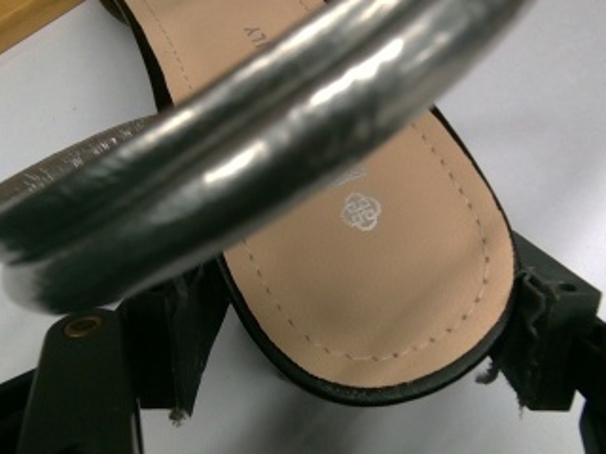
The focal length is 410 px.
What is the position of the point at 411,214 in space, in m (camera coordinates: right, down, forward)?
(0.021, -0.002, 0.080)

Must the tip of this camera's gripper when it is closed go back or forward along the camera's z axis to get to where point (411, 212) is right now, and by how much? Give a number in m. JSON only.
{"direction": "back", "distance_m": 0.033}

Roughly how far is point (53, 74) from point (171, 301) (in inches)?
4.62

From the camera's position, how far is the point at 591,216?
130 mm

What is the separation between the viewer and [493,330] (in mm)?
73

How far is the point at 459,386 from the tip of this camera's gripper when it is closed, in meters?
0.050

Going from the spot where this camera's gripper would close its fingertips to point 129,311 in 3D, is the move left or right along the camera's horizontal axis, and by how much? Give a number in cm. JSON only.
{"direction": "left", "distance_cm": 4.1}

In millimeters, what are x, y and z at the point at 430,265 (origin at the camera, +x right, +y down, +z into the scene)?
(24, 7, 76)

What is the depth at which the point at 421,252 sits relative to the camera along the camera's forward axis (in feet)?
0.254

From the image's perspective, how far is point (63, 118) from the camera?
5.39 inches

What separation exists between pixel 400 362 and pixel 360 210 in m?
0.029

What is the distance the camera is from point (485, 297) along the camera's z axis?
0.074 m

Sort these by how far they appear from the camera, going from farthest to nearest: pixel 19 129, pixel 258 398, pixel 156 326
pixel 19 129 → pixel 258 398 → pixel 156 326

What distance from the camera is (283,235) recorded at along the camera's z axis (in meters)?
0.078

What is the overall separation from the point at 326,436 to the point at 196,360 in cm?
5.3

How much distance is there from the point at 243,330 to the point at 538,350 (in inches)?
2.93

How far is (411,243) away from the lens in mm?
78

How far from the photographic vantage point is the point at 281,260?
7.7 centimetres

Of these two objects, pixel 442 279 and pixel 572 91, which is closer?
pixel 442 279

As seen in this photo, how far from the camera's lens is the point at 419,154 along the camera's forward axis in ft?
0.274

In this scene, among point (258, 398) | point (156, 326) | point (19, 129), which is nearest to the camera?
point (156, 326)

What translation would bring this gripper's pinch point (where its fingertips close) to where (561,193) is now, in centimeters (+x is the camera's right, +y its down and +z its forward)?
(7.3, -1.7, 2.0)

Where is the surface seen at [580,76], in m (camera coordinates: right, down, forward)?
(0.100, -0.054, 0.145)

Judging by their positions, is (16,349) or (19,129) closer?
(16,349)

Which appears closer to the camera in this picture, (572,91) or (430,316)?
(430,316)

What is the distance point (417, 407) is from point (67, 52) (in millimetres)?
164

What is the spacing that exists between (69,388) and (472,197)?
0.075m
